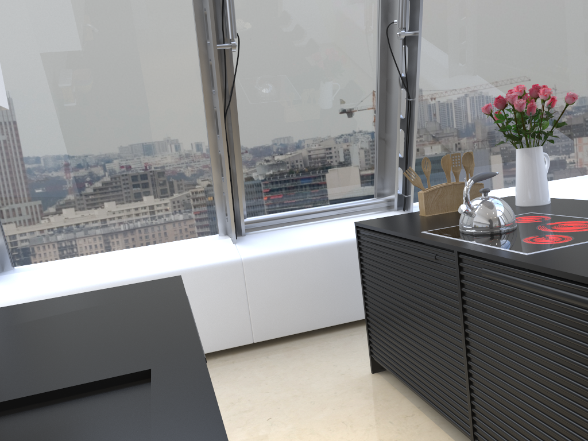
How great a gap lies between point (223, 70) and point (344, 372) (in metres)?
2.02

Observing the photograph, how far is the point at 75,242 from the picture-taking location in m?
3.50

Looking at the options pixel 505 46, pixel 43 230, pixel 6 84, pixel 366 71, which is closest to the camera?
pixel 6 84

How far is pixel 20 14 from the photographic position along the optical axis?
9.60 feet

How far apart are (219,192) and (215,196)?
4 cm

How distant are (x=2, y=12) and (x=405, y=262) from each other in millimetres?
2632

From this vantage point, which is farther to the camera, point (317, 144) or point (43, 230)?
point (317, 144)

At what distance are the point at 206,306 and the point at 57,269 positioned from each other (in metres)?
0.98

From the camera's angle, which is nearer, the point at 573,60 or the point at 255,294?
the point at 255,294

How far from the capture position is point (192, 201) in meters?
3.63

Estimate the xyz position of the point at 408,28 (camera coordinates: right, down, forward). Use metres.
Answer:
(0.82, -1.37, 3.63)

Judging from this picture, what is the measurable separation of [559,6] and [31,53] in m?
3.76

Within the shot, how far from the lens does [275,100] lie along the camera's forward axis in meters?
3.54

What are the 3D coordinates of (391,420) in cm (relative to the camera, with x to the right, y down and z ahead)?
(45, 91, 233)

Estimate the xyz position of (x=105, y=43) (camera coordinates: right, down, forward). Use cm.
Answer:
(-115, -108, 311)

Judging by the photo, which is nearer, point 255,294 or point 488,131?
point 255,294

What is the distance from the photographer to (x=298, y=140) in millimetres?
3696

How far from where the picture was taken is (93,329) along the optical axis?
4.47 ft

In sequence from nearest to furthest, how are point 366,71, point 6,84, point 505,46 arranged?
1. point 6,84
2. point 366,71
3. point 505,46

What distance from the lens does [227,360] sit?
3292mm

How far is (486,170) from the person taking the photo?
4279 mm

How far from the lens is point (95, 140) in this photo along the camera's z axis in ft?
10.8

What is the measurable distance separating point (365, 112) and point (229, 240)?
1369 millimetres
